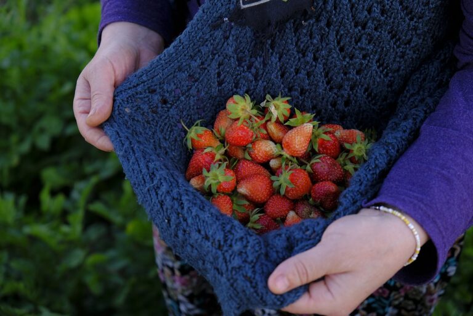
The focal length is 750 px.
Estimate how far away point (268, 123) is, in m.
0.704
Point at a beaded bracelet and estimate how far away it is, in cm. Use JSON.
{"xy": [408, 225], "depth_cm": 57.3}
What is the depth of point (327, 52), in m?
0.665
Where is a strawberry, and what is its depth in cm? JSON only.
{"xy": [292, 182], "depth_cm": 67.1}
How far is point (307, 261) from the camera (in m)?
0.562
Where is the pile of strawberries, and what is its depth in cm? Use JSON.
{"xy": [273, 163], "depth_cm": 69.8}
